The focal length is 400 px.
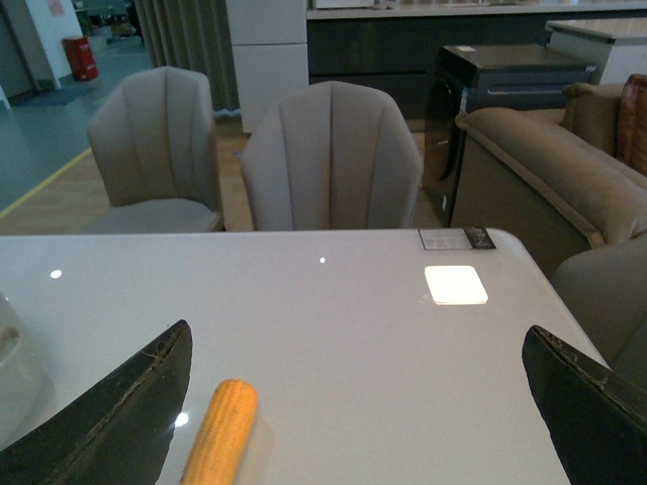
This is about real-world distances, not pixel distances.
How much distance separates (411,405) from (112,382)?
0.462 m

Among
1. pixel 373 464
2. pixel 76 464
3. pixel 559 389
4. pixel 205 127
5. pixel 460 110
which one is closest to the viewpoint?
pixel 76 464

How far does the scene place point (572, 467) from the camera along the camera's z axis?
0.273 feet

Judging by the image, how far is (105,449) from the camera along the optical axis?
0.067m

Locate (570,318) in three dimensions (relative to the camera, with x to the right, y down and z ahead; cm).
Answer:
(37.9, 11.0, 61.3)

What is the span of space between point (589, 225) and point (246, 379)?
90.5 cm

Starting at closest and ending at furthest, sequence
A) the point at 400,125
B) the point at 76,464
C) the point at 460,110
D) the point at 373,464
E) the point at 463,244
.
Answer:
1. the point at 76,464
2. the point at 373,464
3. the point at 463,244
4. the point at 400,125
5. the point at 460,110

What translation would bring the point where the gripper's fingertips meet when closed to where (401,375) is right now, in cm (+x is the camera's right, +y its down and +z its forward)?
(9.3, 14.4, 42.0)

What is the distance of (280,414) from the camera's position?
45.9cm

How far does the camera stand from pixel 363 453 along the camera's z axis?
1.403 ft

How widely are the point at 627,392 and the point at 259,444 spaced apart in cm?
41.7

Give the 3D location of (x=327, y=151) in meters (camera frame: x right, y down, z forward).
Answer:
(0.008, -0.255, 1.066)

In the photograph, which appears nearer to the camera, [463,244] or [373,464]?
[373,464]

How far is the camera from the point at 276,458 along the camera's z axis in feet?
1.359

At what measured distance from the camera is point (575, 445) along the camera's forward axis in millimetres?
82

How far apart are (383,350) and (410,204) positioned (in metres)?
0.573

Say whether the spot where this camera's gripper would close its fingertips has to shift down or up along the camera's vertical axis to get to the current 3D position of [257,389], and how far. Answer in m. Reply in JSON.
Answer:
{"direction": "down", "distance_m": 0.151}

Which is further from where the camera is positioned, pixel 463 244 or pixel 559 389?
pixel 463 244

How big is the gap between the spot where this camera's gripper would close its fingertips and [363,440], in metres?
0.390

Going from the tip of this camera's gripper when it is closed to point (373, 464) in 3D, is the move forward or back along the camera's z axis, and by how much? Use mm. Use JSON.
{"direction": "forward", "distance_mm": 318}

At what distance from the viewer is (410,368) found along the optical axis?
533 millimetres

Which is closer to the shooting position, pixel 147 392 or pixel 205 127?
pixel 147 392

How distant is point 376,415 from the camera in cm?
46.8

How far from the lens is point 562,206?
1055mm

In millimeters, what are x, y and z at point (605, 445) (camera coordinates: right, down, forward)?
(53, 37, 75)

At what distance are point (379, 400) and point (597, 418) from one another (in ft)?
1.441

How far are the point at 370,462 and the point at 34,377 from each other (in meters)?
0.397
